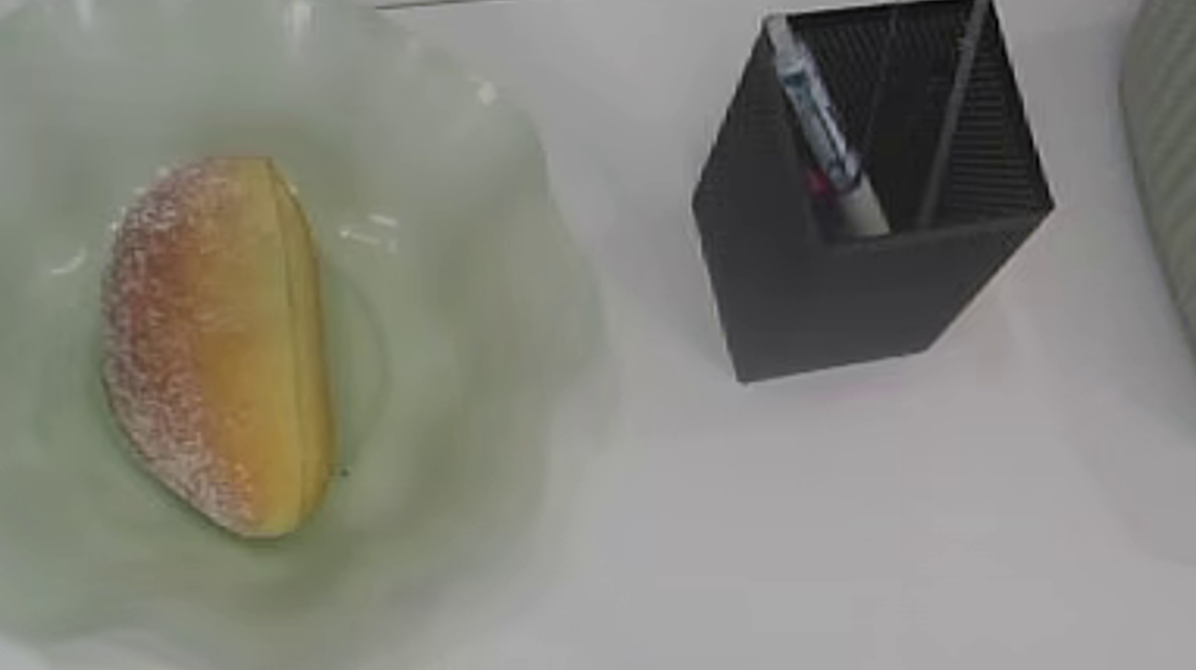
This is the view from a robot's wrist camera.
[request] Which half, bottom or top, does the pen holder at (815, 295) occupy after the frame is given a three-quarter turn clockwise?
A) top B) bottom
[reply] A) top
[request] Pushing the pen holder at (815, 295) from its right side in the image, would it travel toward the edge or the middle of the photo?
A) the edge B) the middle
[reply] B) the middle
